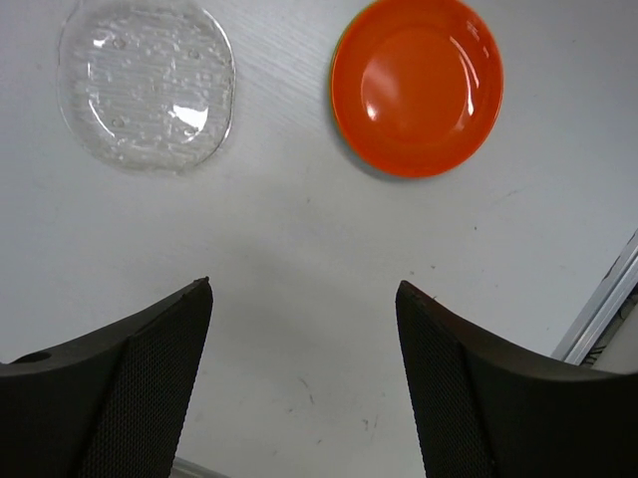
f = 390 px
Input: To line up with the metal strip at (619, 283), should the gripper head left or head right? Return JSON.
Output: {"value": "right"}
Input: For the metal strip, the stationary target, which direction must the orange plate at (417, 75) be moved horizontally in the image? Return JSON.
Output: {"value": "right"}
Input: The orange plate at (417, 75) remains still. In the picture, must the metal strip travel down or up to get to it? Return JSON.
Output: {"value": "up"}
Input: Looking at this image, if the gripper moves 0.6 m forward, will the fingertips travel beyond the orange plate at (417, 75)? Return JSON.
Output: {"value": true}
